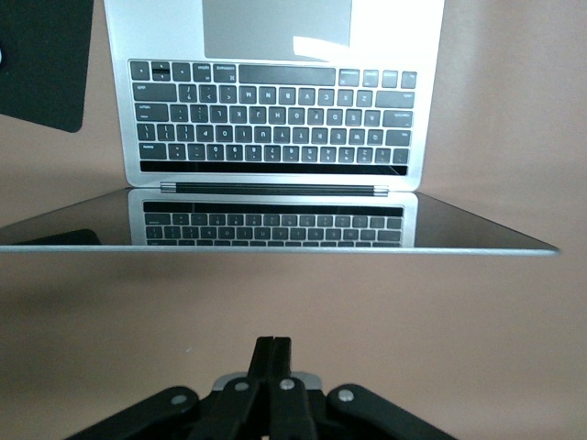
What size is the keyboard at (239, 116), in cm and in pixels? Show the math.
Physical span: about 27.2 cm
Edge pixels: (135, 115), (413, 119)
Span in the image = sqrt((413 - 135)^2 + (119 - 115)^2) = 278 px
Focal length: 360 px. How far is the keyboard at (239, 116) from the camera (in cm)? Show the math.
Depth = focal length * physical span / span in the image = 360 * 27.2 / 278 = 35.2 cm
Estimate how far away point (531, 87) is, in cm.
35.6
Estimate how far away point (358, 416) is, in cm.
9.9
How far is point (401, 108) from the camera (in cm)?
35.3
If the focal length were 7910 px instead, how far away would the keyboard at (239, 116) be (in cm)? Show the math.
Depth = focal length * physical span / span in the image = 7910 * 27.2 / 278 = 773.9 cm
